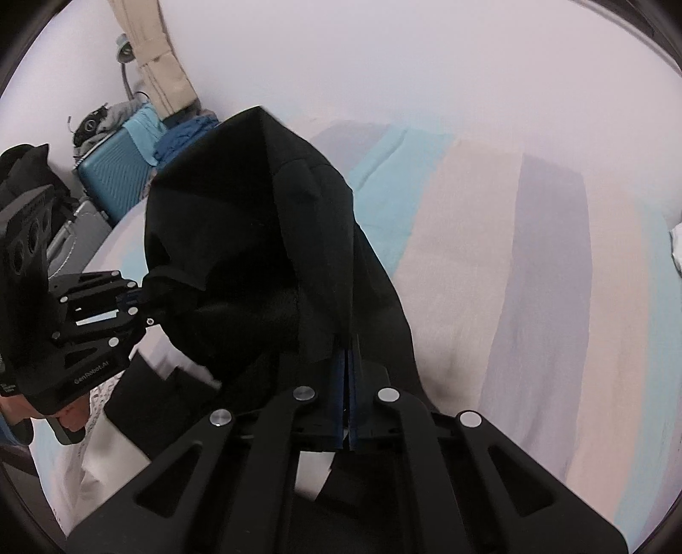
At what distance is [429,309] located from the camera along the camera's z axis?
29.0 centimetres

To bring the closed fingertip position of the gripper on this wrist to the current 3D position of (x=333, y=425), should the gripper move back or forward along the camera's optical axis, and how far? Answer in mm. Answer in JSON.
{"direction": "back", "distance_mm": 64}

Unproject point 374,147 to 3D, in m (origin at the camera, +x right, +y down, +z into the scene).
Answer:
(0.060, -0.267, 0.470)

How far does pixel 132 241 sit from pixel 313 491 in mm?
680

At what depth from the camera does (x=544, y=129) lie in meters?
0.37

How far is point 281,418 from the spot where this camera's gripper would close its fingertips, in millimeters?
69

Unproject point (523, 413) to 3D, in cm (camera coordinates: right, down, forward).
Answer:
(18.6, 13.5, 20.3)

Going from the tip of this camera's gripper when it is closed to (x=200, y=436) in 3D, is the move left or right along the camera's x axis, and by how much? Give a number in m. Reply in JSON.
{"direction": "left", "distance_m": 0.038}

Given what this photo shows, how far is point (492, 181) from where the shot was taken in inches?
14.36

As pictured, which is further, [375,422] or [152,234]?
[152,234]

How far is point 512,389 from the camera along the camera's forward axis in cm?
22.1

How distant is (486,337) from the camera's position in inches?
10.20

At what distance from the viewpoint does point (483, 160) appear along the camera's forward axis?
39.2 centimetres

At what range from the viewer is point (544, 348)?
0.23 m

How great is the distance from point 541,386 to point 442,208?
27.7 centimetres

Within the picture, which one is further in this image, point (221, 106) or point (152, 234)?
point (221, 106)

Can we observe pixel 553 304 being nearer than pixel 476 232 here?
Yes

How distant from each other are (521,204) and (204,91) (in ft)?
3.40

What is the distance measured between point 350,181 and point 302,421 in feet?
1.40

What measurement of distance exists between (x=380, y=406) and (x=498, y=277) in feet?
0.95

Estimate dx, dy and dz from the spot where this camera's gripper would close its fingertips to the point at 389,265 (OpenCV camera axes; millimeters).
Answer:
(56, -59, 202)

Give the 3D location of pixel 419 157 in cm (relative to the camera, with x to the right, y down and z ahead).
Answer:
(13.6, -22.8, 42.8)

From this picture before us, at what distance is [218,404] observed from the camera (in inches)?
9.17

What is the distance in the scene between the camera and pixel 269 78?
0.58 m

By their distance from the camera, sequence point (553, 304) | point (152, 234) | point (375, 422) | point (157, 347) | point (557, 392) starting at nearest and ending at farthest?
1. point (375, 422)
2. point (152, 234)
3. point (557, 392)
4. point (553, 304)
5. point (157, 347)

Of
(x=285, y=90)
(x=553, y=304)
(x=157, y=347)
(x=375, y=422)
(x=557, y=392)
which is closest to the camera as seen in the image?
(x=375, y=422)

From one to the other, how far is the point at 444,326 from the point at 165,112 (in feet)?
3.52
